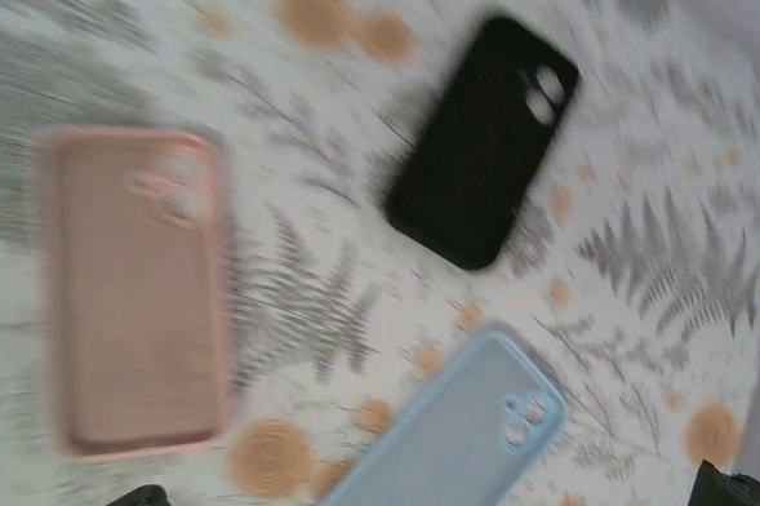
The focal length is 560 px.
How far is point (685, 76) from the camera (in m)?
0.387
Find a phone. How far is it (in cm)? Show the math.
Position in the image: (469, 168)
Endpoints: (433, 114), (536, 170)
Apparent size = √((536 − 433)² + (170 − 114)²) = 117 px
True size ≈ 7.1 cm
Distance from the camera = focal length × true size ÷ apparent size = 560 × 7.1 ÷ 117 = 34.0 cm
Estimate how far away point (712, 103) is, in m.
0.394
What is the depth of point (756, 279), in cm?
39.9
